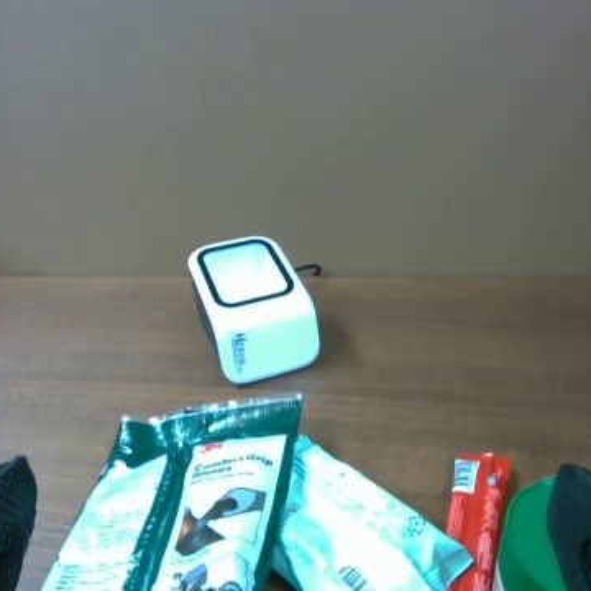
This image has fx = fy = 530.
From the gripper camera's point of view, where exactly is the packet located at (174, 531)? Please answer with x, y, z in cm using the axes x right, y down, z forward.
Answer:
-6.3, 12.7, 28.5
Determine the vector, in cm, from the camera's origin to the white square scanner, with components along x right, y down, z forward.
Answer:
-3.4, 0.0, 45.5
